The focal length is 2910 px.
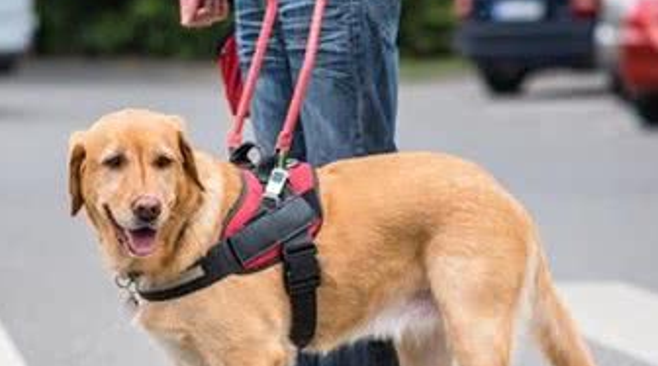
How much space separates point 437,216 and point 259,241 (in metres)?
0.41

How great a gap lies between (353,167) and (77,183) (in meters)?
0.64

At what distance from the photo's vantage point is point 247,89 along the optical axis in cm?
632

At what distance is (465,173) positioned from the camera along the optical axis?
6070 mm

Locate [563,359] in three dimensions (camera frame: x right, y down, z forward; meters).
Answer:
(0.50, 0.38, 6.22)

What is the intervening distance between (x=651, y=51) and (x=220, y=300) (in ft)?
53.3

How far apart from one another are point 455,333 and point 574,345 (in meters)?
0.34

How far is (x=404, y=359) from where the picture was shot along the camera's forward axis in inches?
251

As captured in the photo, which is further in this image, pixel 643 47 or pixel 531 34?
pixel 531 34

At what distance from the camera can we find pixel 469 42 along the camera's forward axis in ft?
91.7

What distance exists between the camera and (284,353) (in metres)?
5.86

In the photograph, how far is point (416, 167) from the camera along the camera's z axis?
6073 millimetres

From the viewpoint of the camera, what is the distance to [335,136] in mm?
6485

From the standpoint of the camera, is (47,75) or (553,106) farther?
(47,75)

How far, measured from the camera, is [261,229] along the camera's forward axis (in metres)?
5.86

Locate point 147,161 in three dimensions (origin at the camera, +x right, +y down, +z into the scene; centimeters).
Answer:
(-35, -4, 566)

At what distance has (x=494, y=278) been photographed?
6.03 meters

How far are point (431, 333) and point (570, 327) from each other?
11.8 inches

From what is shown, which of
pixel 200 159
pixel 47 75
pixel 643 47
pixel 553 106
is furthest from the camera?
pixel 47 75

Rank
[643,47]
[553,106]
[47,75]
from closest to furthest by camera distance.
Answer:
1. [643,47]
2. [553,106]
3. [47,75]

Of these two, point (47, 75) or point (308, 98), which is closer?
point (308, 98)

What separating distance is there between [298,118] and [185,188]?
866 millimetres

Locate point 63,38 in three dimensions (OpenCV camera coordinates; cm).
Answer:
(-367, -201, 4031)
